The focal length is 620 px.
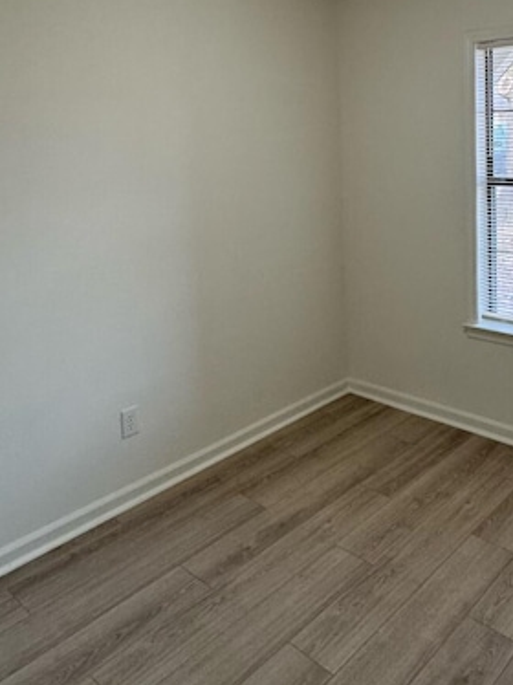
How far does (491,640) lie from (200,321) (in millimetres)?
1805

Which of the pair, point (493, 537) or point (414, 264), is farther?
point (414, 264)

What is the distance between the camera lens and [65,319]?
2813mm

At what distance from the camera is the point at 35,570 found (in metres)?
2.86

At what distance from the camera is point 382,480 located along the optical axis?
3.15m

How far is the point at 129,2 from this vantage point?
259 centimetres

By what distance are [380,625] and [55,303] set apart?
5.61 ft

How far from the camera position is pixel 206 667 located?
7.54 ft

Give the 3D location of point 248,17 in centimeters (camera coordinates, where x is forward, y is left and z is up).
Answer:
(300, 6, 171)

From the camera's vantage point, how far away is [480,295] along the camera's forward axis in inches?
129

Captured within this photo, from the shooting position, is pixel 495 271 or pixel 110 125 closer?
pixel 110 125

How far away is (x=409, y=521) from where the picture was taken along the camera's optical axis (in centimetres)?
285

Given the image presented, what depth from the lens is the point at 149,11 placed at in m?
2.66

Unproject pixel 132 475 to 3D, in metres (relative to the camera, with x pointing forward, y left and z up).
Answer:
(3.19, 0.53, -0.53)

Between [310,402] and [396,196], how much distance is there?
1319mm

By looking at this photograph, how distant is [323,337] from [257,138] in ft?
4.30

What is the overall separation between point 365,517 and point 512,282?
1358 mm

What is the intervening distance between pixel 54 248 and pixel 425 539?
6.30 feet

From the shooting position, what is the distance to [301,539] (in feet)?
9.24

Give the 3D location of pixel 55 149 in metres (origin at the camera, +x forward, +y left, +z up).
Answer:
(2.59, 0.82, 0.82)

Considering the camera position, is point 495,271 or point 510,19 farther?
point 495,271
